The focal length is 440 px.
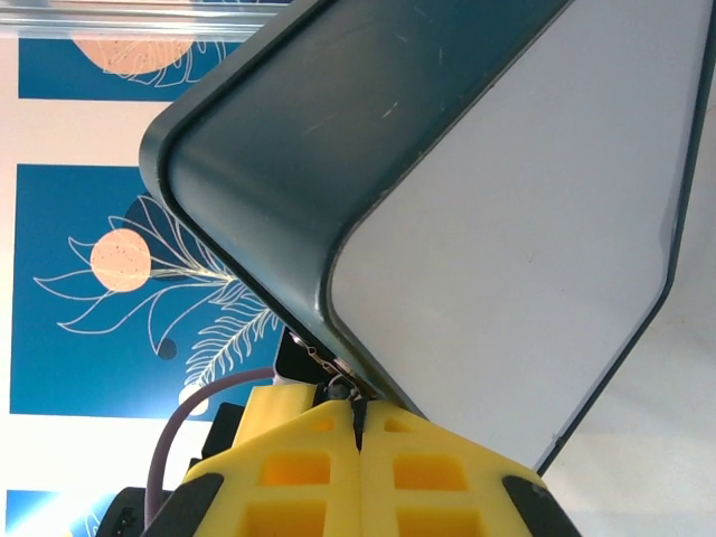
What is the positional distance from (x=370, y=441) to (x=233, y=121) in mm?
65

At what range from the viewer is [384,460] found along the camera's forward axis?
68mm

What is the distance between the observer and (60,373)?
0.716 m

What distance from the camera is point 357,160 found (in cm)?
7.1

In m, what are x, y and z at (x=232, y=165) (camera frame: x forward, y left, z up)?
(0.081, 0.023, 0.019)

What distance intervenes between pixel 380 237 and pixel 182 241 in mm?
706

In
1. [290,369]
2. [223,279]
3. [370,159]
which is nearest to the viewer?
[370,159]

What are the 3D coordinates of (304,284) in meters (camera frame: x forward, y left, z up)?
(0.070, 0.008, -0.003)

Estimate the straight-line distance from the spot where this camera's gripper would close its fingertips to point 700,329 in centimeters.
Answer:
20.4

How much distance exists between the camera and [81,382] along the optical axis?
0.716m

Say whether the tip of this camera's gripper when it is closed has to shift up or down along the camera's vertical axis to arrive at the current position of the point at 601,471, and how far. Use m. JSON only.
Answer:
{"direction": "down", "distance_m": 0.104}

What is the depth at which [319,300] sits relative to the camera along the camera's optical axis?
0.068 meters

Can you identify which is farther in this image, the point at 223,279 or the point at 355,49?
the point at 223,279

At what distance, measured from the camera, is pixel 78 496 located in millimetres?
717

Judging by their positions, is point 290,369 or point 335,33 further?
point 290,369

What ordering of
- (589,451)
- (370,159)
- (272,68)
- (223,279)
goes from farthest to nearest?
1. (223,279)
2. (589,451)
3. (272,68)
4. (370,159)

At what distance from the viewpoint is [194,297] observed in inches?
28.07

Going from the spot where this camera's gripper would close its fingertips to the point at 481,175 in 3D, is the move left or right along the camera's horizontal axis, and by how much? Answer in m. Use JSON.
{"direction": "right", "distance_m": 0.021}

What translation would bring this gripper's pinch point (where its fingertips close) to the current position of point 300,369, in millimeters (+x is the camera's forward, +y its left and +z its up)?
(118, 28, -15)

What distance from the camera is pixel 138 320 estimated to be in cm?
71.5

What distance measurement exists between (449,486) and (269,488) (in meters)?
0.029

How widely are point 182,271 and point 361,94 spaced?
69.5 cm

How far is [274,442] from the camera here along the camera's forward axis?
73 mm

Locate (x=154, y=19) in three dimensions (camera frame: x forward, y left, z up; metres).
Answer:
(0.694, 0.320, 0.397)

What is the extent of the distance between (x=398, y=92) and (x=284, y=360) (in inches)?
6.40

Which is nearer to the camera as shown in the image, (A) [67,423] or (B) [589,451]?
(B) [589,451]

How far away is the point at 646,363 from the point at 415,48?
0.251m
